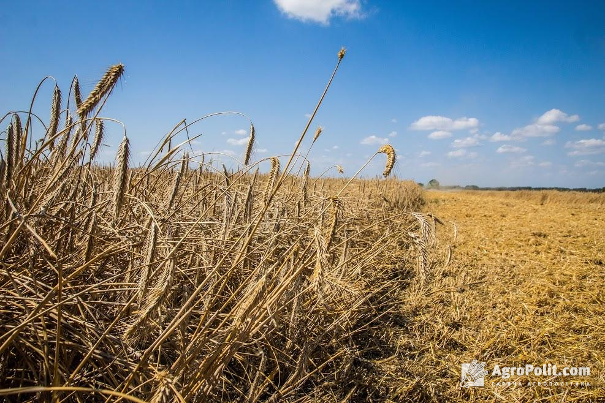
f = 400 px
What would you say the width of the wheat ear at (54, 112) is? A rough figure will do. -> ~15 millimetres
how long is the wheat ear at (54, 112) actually, not in the image
A rough figure will do. -> ~85 millimetres
